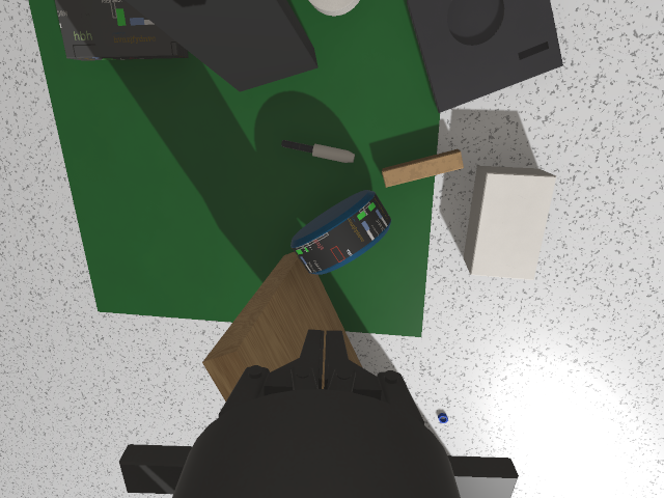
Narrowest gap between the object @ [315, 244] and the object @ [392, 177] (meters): 0.012
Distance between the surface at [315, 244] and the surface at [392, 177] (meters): 0.094
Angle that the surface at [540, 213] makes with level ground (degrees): 0
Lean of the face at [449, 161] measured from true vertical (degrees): 89
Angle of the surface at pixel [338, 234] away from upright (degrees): 78
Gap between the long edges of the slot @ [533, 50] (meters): 0.005
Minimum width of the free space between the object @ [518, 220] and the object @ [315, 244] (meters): 0.071
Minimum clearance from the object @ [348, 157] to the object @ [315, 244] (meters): 0.028
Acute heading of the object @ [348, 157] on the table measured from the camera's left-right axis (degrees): 11
